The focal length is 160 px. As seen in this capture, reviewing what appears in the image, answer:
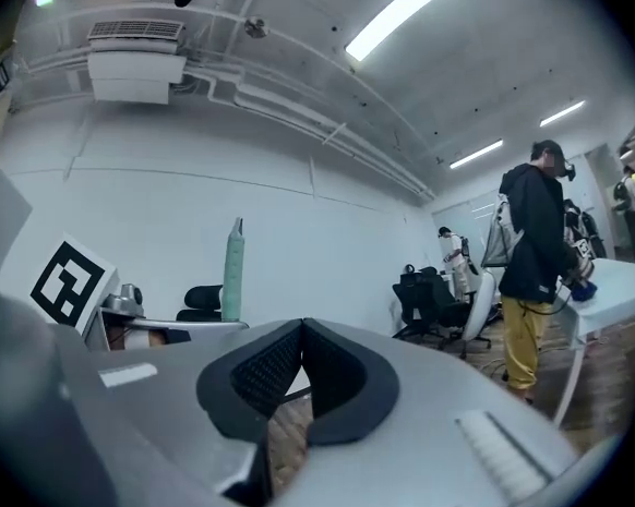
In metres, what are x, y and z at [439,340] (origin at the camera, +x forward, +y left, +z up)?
(1.907, -1.676, -1.216)

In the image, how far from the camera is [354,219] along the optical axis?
90.75 inches

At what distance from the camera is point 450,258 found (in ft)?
9.390

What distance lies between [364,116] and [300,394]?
12.789ft

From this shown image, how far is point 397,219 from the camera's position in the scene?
311.4 cm

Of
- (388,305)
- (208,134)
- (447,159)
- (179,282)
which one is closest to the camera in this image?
(179,282)

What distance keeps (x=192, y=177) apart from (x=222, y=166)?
30.4cm

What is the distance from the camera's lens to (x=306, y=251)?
173.4 centimetres

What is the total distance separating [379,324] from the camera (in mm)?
2195

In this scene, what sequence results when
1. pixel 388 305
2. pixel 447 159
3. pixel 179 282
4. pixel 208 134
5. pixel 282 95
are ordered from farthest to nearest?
1. pixel 447 159
2. pixel 388 305
3. pixel 282 95
4. pixel 208 134
5. pixel 179 282

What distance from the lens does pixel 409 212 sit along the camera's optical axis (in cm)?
357.2

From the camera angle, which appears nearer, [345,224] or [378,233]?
[345,224]

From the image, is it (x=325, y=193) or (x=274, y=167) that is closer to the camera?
(x=274, y=167)

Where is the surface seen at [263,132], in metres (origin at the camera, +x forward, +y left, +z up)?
(1.638, 0.637, 1.464)

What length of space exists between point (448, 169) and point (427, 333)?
3.820 meters

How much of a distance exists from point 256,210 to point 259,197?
0.479ft

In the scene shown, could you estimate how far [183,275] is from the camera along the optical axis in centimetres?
99.8

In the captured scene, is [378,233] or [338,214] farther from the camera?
[378,233]

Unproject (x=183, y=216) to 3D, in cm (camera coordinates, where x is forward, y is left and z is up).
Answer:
(105.1, 105.3, 27.9)

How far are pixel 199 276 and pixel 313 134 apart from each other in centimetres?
185.0

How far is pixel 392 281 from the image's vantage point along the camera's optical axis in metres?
2.571

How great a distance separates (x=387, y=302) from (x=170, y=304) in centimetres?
259.5

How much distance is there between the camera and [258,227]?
1448mm
